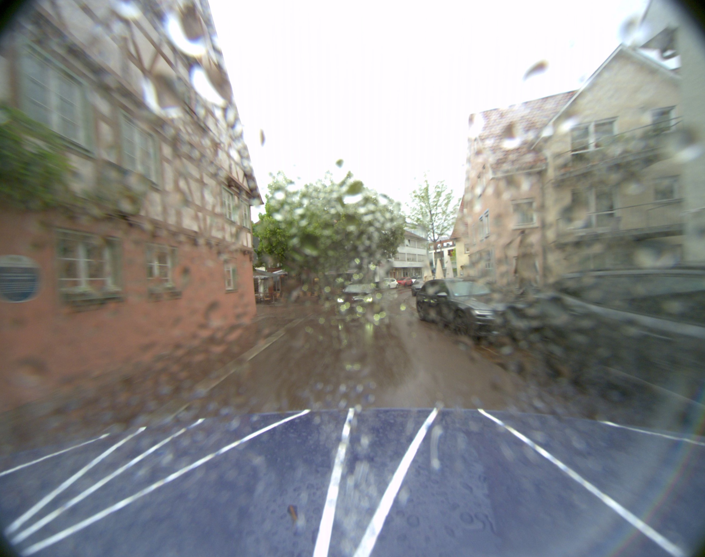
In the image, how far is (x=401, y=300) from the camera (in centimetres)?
1874

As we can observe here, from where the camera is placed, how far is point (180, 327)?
648 cm

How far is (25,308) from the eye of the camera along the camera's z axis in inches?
135

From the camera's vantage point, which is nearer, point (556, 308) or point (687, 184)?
point (556, 308)

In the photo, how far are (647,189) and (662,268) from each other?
333 cm

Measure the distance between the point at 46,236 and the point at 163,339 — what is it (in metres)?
2.98

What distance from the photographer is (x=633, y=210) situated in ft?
34.5

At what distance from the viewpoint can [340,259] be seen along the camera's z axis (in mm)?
21312

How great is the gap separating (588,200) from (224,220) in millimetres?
15301

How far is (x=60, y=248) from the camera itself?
4071 mm

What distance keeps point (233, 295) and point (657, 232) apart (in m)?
15.6

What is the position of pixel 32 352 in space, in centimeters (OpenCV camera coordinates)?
(-449, 103, 350)

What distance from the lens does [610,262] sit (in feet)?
35.5

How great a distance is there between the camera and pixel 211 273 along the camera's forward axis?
8.10 m

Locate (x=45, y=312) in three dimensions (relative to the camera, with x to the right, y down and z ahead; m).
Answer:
(-4.48, 0.50, 3.64)

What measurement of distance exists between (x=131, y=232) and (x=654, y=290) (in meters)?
7.94

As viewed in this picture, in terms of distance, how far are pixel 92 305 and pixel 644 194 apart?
1797 centimetres

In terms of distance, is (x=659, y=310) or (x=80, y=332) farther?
(x=80, y=332)

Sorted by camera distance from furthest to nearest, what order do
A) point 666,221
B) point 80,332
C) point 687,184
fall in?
point 666,221, point 687,184, point 80,332

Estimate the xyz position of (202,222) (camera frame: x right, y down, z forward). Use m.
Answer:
(-4.47, -1.65, 7.52)

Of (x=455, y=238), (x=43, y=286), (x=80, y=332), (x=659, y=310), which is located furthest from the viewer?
(x=455, y=238)

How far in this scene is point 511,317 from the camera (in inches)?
206
